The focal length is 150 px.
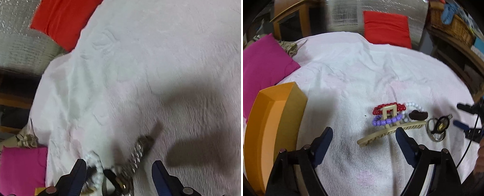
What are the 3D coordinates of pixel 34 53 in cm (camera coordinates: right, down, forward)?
(-59.0, -33.6, 85.9)

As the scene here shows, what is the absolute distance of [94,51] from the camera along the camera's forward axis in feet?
1.061

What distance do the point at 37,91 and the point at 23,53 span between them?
396mm

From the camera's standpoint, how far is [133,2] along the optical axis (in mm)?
244

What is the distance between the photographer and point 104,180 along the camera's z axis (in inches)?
7.02

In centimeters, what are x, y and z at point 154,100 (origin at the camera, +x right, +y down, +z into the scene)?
(3.6, 0.2, 15.1)

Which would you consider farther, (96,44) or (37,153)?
(37,153)

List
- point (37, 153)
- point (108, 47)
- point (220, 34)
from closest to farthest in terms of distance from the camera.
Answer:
point (220, 34), point (108, 47), point (37, 153)

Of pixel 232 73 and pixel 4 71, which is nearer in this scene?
pixel 232 73

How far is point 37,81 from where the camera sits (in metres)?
1.000

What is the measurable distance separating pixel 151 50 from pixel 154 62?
0.059 feet

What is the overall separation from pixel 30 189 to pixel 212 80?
73.4cm

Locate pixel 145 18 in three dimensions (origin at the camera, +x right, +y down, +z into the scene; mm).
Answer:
(37, -125, 198)

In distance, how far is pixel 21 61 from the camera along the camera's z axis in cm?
84.6

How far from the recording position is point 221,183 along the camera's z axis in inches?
2.93

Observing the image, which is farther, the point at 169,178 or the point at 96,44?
the point at 96,44

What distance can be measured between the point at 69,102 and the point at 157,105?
297 mm

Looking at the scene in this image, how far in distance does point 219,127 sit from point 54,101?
552mm

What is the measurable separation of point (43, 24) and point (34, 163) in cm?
73.4

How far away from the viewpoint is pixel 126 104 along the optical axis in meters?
0.182

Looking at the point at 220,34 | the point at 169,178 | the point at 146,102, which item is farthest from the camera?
the point at 146,102

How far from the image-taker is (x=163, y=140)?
0.128m

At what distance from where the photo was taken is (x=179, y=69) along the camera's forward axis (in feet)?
0.443
